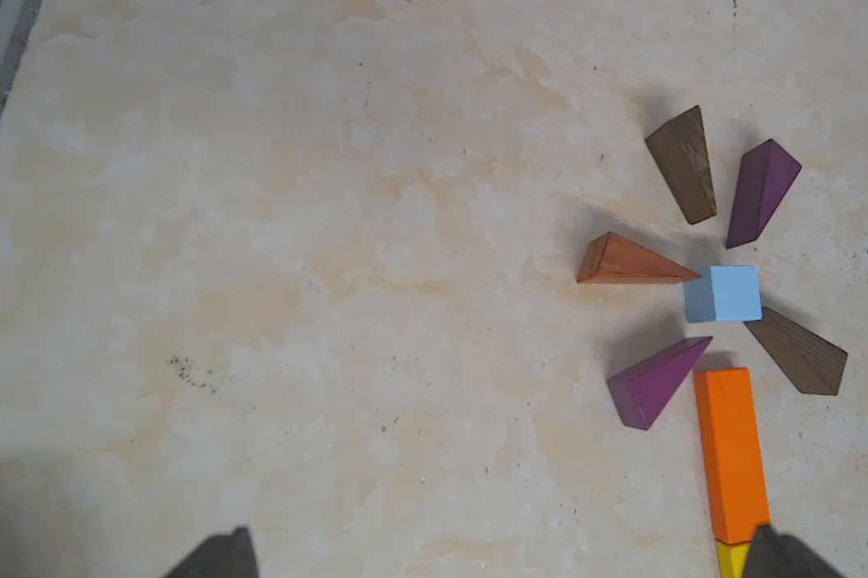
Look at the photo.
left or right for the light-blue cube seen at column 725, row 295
The answer is right.
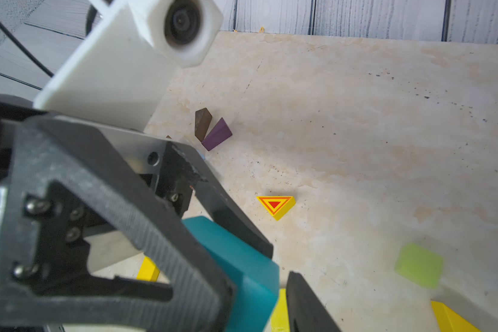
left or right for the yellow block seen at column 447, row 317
The answer is right.
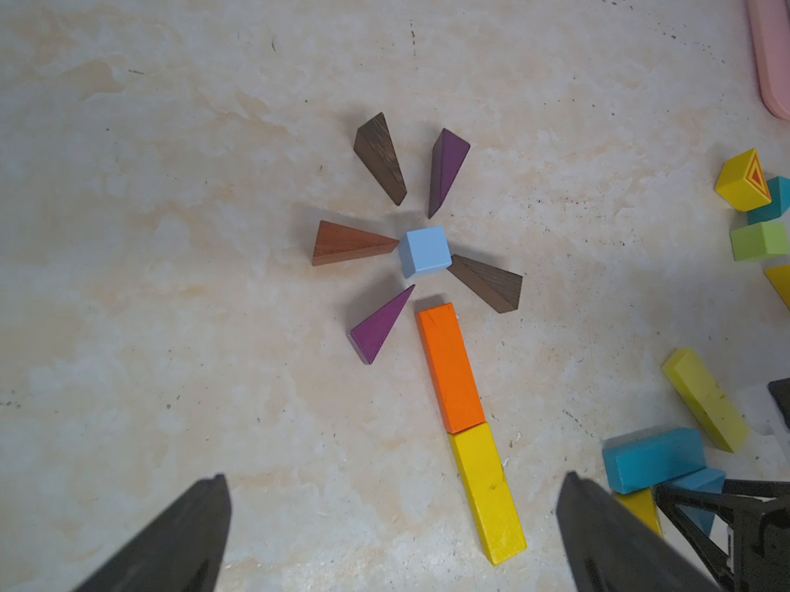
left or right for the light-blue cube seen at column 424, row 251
The answer is right.
